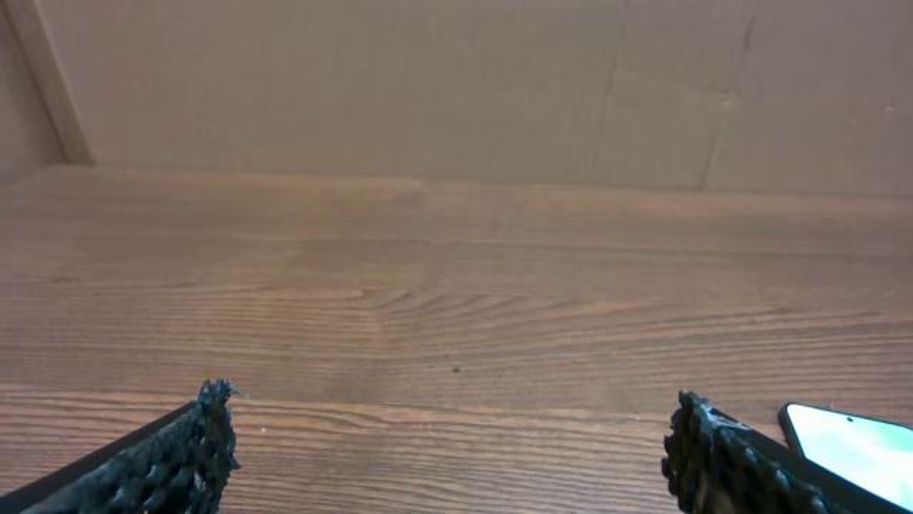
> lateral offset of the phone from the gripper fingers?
My estimate is 24.1 cm to the right.
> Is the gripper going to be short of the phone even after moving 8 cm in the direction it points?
yes
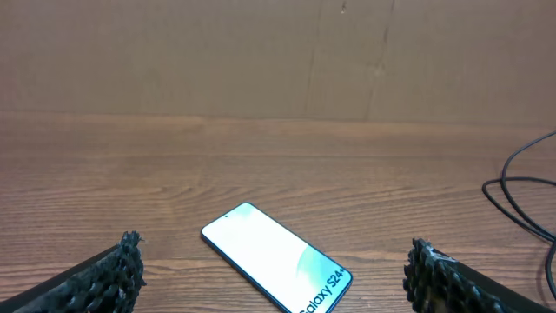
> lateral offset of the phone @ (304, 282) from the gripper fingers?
My estimate is 2.5 cm to the right.
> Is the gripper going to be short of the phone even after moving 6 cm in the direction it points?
yes
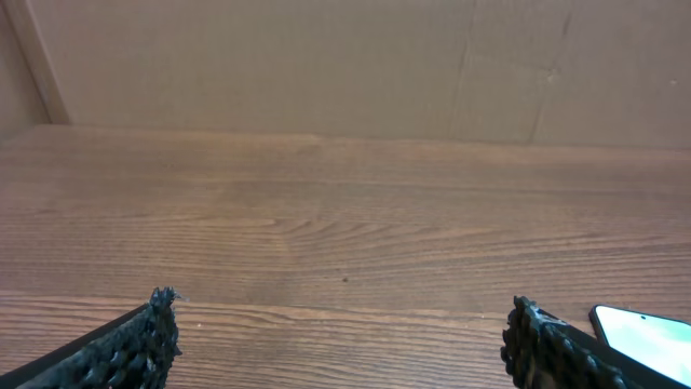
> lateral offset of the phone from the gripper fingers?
My estimate is 24.2 cm to the right.
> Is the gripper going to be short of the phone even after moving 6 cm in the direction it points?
yes
